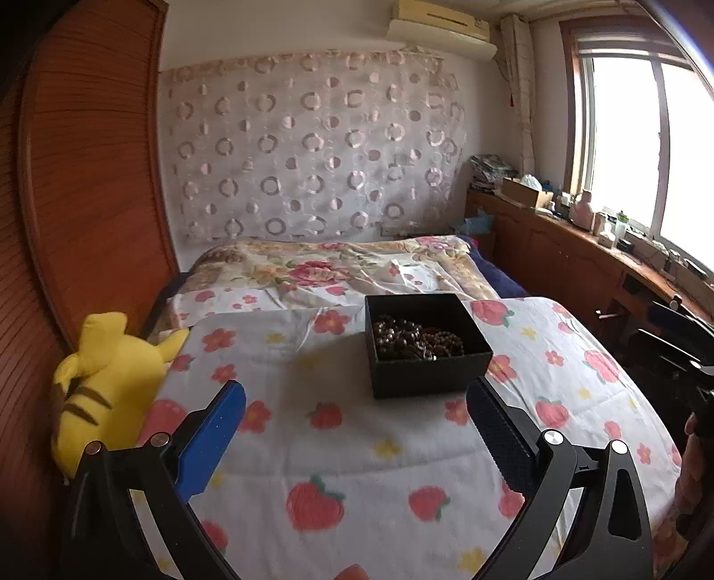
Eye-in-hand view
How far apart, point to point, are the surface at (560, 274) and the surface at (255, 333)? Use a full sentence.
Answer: Measured in 3D, the distance from the surface at (560, 274) to the surface at (255, 333) is 1.57 m.
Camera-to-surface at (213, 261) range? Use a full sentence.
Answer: Measured from the camera, the surface at (213, 261) is 1.16 m away.
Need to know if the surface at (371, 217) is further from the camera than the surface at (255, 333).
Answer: yes
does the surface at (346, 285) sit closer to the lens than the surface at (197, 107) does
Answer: yes
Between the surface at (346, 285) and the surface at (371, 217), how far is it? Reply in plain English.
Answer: Straight-line distance, the surface at (371, 217) to the surface at (346, 285): 1.21 m.
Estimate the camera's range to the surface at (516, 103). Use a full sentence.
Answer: The distance between the lens and the surface at (516, 103) is 1.43 m.
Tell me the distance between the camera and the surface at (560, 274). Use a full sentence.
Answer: Along the camera's viewing axis, the surface at (560, 274) is 1.24 m out.
